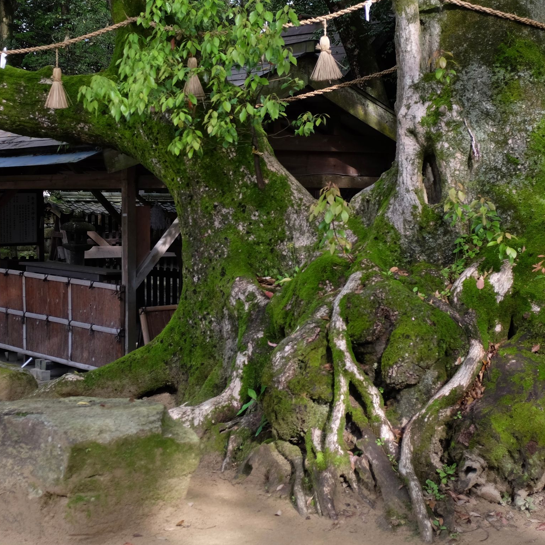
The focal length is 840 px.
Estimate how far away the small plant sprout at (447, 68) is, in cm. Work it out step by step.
Edge pixels: (445, 50), (445, 85)
True size ≈ 24.5 cm
Apparent size = 85 - 50 = 35 px
Distance = focal length · true size / apparent size = 840 · 24.5 / 35 = 588.0 cm
